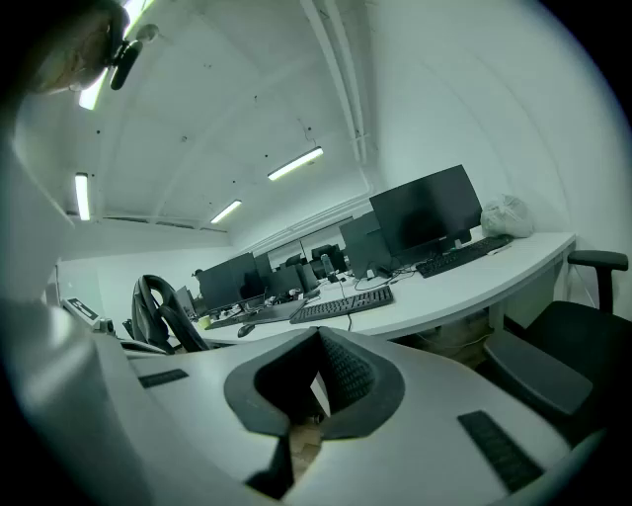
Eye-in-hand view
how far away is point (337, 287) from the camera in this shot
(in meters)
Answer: 1.00 meters
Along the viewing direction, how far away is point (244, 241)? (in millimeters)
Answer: 4613 millimeters
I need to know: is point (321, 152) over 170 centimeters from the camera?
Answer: Yes
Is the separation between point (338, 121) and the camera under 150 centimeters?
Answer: No
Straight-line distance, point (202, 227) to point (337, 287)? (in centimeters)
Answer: 496 centimeters
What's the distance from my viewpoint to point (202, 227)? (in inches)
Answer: 159 inches
